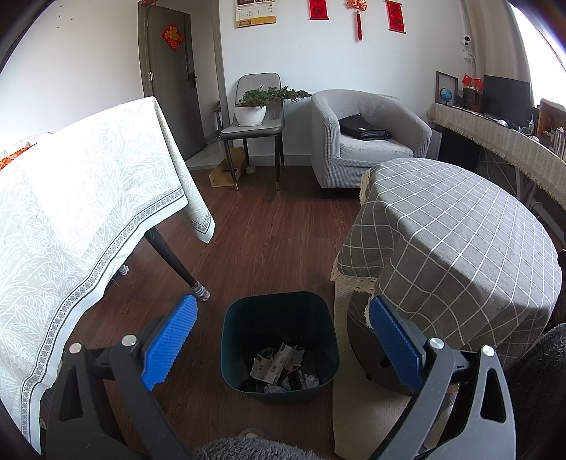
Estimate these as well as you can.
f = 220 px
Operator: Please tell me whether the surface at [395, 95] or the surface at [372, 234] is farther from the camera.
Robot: The surface at [395, 95]
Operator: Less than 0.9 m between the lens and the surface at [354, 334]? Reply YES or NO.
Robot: YES
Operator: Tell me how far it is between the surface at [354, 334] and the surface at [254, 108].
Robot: 1.358 m
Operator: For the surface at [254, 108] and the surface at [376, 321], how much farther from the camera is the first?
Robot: 1.148 m
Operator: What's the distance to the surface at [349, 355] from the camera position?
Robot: 0.575 m
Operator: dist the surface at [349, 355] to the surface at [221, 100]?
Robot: 1.918 m
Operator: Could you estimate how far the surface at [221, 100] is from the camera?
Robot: 1.530 m
